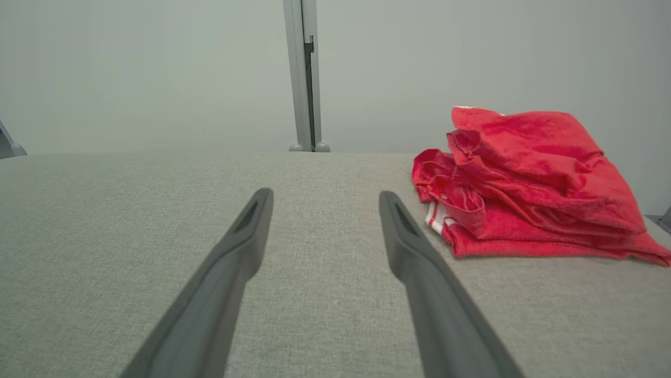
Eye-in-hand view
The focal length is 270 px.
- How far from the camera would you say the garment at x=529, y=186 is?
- 23 centimetres
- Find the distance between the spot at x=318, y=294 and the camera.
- 20 centimetres
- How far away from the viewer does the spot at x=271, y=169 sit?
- 36 centimetres
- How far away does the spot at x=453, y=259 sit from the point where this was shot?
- 23 centimetres
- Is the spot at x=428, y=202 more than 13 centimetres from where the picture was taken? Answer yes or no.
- yes
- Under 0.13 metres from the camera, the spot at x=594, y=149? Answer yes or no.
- no
